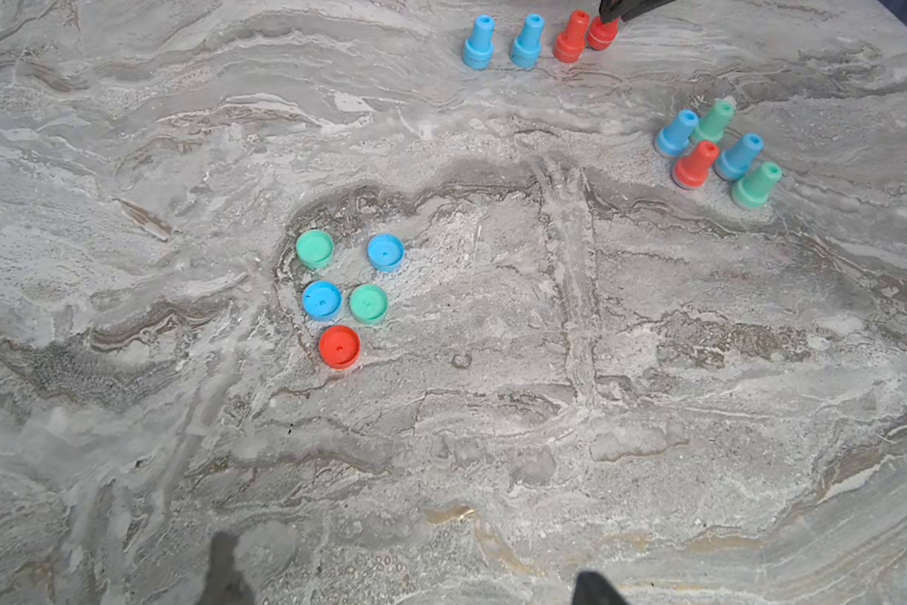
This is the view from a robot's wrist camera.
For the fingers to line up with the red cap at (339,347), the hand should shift 48 millimeters left.
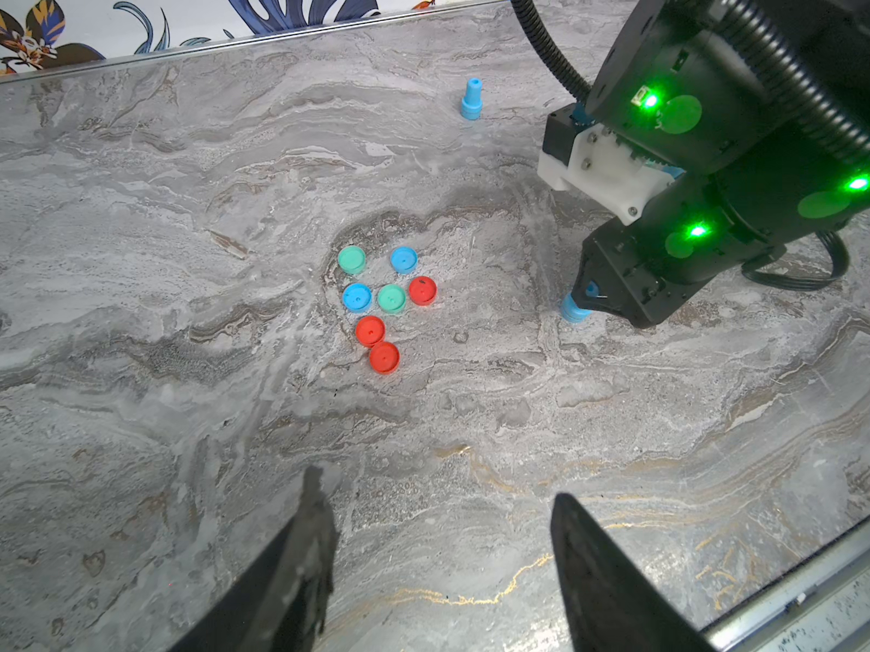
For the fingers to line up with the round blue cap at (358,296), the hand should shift 78 millimeters left.
